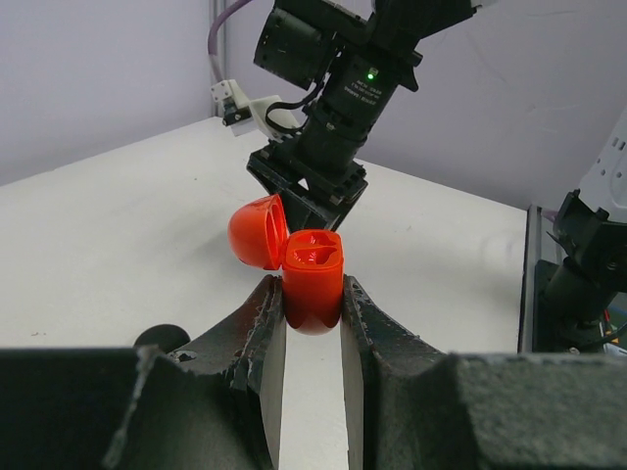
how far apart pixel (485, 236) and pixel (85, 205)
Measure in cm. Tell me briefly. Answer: Taking depth into account, pixel (485, 236) and pixel (85, 205) are 59.0cm apart.
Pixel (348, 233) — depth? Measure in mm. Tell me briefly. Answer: The camera sees pixel (348, 233) at a depth of 554mm.
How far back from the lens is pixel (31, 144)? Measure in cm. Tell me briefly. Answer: In this image, the depth of pixel (31, 144) is roughly 58.4cm.
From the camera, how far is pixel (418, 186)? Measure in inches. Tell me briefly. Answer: The range from the camera to pixel (418, 186) is 28.3in.
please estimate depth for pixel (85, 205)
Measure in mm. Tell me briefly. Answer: From the viewpoint of this photo, pixel (85, 205) is 530mm away.
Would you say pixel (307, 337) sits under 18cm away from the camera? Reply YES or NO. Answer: NO
